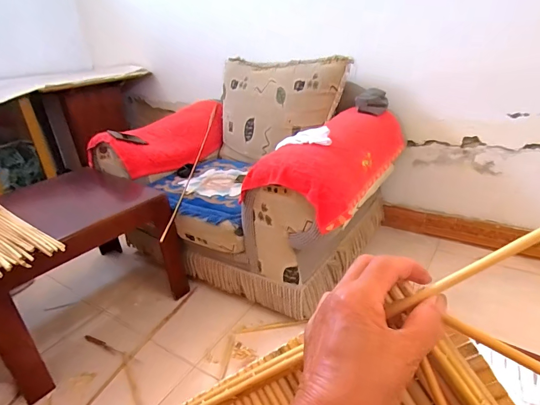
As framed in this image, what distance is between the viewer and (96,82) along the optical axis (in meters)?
1.697

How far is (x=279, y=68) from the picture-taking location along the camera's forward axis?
143.1cm

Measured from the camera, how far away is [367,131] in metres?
1.203

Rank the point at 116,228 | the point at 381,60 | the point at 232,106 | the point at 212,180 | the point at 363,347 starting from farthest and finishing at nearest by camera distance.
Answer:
the point at 381,60 > the point at 232,106 > the point at 212,180 > the point at 116,228 > the point at 363,347

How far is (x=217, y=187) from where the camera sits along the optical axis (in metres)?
1.322

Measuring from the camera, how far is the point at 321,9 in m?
2.137

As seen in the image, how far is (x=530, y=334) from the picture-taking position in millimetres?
1006

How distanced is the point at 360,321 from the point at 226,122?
4.836 ft

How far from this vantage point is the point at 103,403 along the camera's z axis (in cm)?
99.3

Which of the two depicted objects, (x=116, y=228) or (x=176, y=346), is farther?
(x=176, y=346)

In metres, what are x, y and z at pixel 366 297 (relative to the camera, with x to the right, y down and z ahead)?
(0.059, 0.058, 0.216)

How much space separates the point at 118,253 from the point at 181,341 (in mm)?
501

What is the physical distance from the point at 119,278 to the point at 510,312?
56.26 inches

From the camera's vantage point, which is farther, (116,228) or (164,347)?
(164,347)

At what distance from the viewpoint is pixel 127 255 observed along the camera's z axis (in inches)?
61.27

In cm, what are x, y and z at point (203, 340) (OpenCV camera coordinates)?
(-25.6, 52.8, 135.3)

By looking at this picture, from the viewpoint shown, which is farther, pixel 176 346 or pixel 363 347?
pixel 176 346

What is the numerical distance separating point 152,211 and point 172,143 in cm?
43.1

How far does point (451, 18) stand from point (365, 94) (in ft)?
2.154

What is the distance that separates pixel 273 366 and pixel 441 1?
1.848 meters

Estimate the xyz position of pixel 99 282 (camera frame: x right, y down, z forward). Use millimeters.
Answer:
(-719, 339, 1484)

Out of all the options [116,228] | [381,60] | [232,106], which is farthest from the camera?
[381,60]

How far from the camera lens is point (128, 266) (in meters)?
1.557
